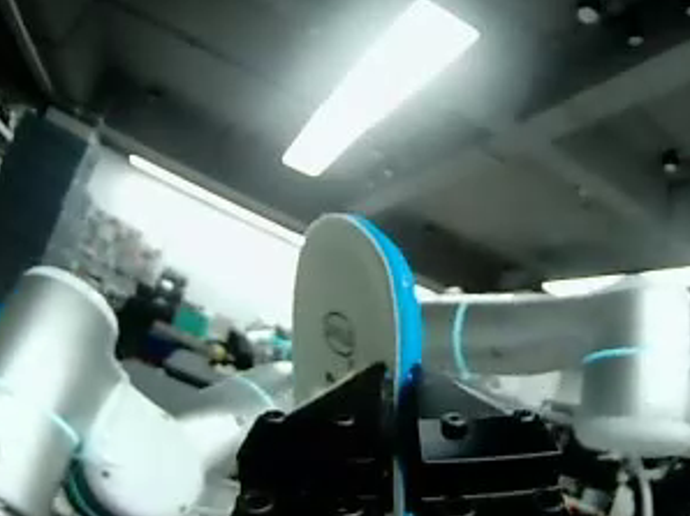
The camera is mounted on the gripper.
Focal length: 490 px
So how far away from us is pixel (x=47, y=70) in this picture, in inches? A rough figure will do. Its depth is about 140 inches.
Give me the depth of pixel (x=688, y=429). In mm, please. That's 396 millimetres.
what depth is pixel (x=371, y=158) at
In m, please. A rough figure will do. Around 3.74 metres.
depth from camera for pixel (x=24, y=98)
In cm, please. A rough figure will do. The depth is 381 centimetres.
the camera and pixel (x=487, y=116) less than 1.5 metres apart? No.
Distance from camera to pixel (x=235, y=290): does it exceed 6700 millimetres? No.
